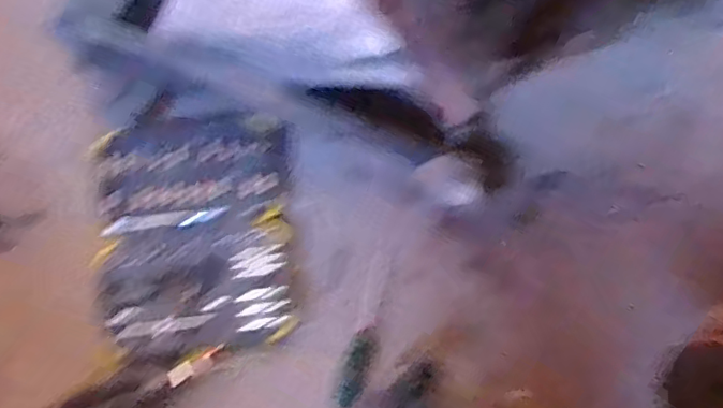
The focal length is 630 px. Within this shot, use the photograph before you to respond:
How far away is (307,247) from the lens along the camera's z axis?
33.16 inches

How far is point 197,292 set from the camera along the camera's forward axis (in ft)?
2.69

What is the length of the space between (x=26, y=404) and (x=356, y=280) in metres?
0.43

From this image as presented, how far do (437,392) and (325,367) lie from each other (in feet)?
0.47

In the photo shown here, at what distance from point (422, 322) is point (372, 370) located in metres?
0.09

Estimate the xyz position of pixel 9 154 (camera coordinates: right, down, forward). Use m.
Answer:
(-0.517, -0.073, 0.929)

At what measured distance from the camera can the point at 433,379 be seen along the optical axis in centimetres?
79.7

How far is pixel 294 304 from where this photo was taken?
0.82 m

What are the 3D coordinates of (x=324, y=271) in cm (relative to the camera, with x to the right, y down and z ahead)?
(-4.9, 8.8, 83.5)

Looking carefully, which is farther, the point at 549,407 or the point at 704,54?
the point at 704,54

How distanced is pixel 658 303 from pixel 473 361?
252mm

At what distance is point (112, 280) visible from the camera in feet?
2.69

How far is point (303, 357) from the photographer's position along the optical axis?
807 mm

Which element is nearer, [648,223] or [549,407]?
[549,407]

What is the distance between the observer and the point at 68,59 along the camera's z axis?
874 mm

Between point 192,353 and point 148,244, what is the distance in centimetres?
15.9

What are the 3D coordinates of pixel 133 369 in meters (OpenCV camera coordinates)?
(-0.281, 0.204, 0.782)

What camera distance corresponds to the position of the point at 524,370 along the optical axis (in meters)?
0.81

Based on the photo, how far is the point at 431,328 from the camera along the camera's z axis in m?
0.82

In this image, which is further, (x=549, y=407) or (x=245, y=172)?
(x=245, y=172)

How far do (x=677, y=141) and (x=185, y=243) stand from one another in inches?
28.08
